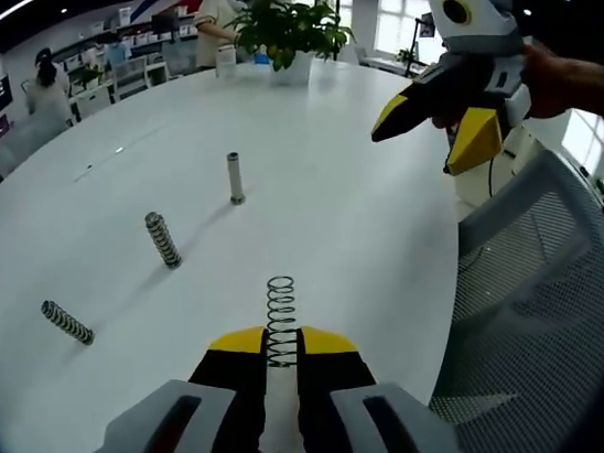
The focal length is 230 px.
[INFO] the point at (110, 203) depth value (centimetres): 23.6
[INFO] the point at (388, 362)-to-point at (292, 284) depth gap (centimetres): 4.1
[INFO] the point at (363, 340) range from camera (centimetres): 15.9
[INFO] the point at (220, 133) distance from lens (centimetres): 37.8
